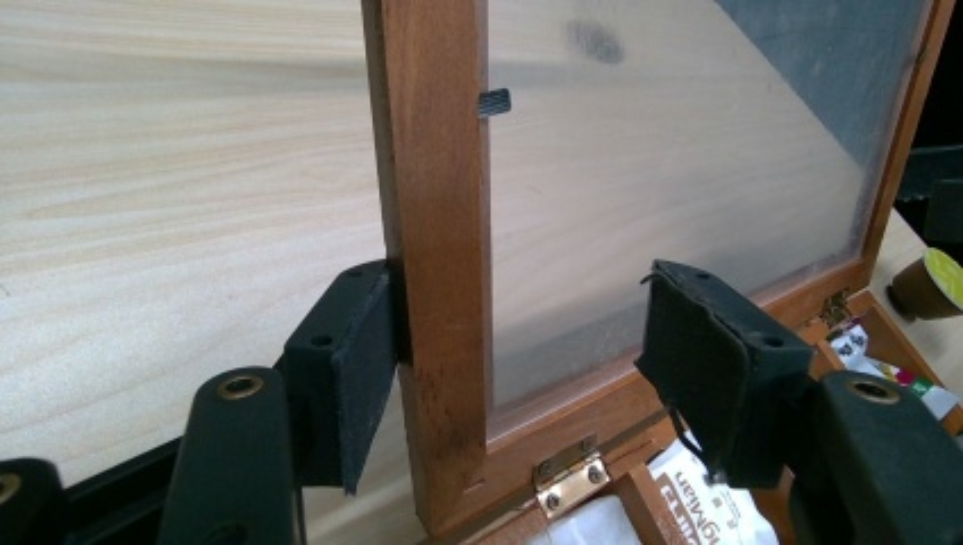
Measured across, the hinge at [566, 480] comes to 1.4 centimeters.
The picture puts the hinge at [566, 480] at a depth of 13.8 centimeters.
